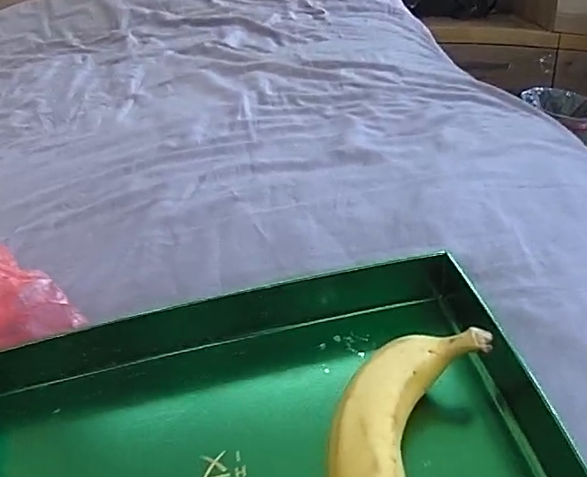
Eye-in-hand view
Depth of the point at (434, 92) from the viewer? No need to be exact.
0.63 m.
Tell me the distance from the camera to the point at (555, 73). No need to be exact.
1.38 m.
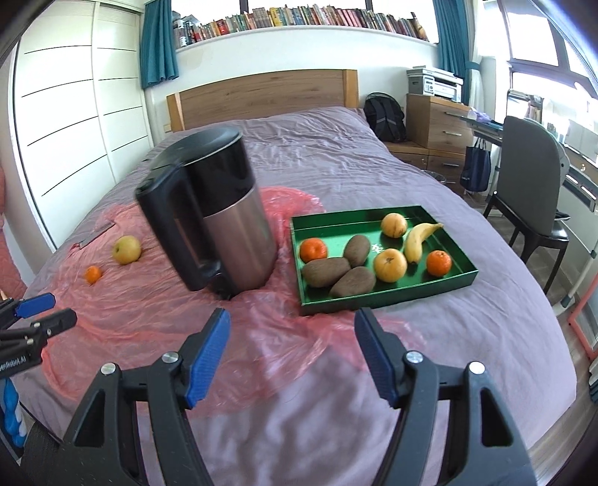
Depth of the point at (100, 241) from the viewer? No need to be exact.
0.51 m.
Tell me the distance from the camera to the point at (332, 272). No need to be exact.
0.33 m.
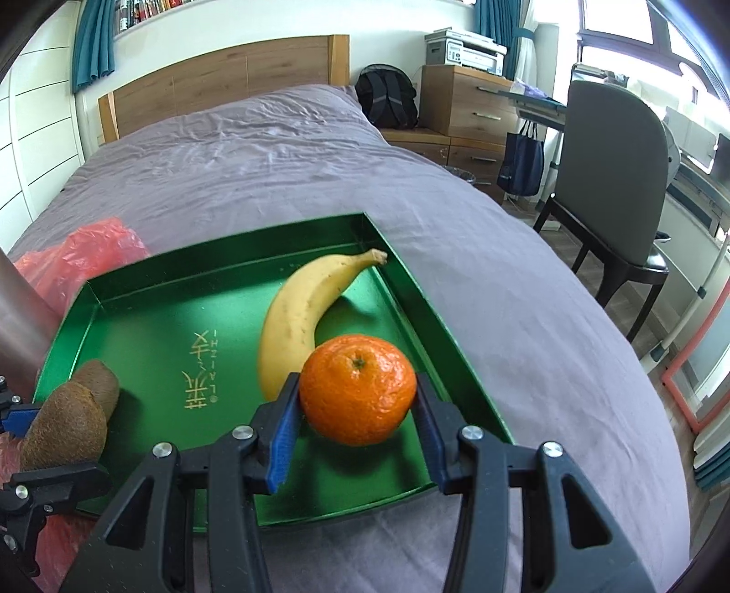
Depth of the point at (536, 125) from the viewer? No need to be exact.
0.99 m.
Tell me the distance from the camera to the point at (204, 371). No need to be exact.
0.16 m.
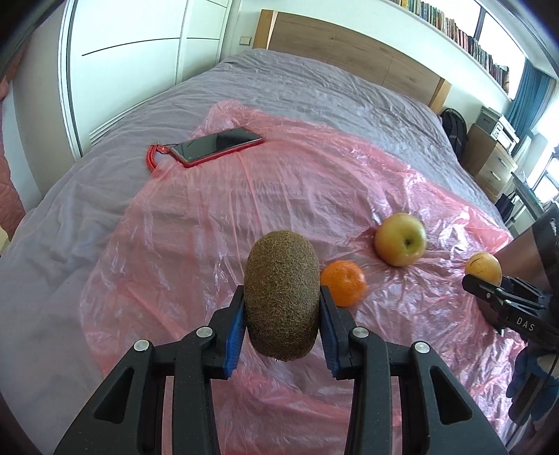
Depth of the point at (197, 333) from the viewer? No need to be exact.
0.07 m.
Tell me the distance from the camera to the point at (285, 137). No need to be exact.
0.34 m.
